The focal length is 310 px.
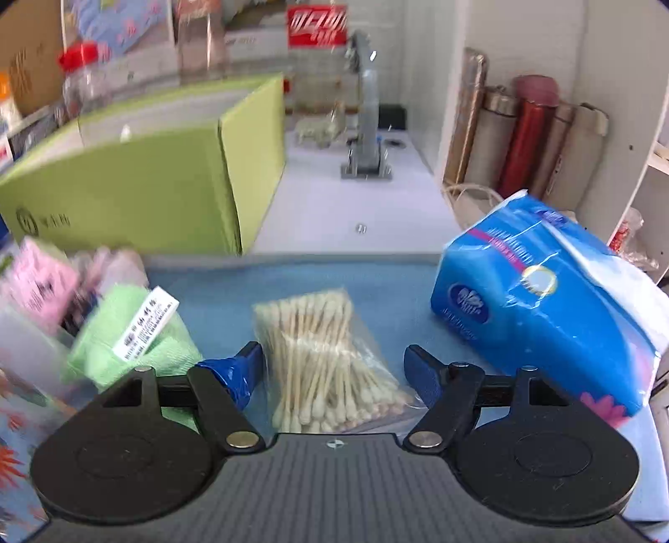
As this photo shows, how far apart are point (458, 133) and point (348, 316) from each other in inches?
15.29

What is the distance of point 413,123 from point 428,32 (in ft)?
0.397

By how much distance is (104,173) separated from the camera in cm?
15.0

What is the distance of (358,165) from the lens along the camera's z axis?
0.882 ft

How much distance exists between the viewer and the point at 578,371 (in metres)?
0.103

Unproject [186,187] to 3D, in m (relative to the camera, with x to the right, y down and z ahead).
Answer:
(-0.085, -0.049, 0.159)

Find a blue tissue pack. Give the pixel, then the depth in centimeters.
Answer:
(544, 309), 11.8 centimeters

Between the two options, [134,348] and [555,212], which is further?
[555,212]

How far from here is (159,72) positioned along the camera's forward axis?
0.337 metres

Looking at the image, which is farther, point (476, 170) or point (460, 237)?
point (476, 170)

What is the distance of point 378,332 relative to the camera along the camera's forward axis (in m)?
0.176

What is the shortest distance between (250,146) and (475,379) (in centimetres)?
18.4

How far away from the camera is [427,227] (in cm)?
22.8

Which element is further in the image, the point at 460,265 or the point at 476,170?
the point at 476,170

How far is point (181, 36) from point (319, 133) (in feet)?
0.663

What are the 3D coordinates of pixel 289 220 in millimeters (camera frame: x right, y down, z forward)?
(-35, -40, 231)

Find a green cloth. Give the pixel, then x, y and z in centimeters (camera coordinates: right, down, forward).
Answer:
(138, 347), at (-7.7, 2.9, 10.2)

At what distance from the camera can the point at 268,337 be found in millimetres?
144

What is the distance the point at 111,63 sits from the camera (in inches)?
11.83
